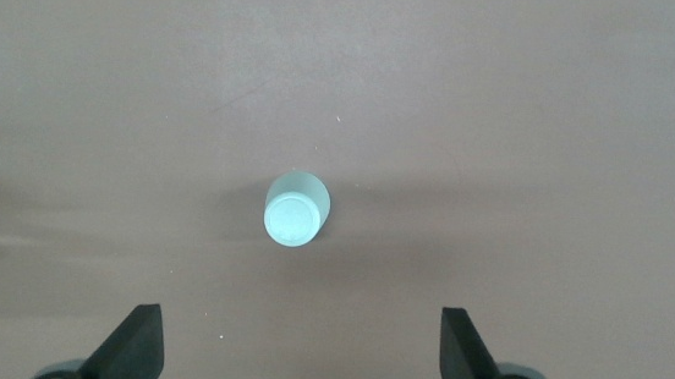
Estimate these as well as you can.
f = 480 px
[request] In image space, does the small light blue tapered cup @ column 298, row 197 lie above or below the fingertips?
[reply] Above
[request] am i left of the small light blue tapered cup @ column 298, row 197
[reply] No
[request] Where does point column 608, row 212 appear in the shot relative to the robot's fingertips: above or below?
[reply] Above
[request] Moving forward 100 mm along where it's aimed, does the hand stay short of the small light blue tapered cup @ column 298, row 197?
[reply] Yes
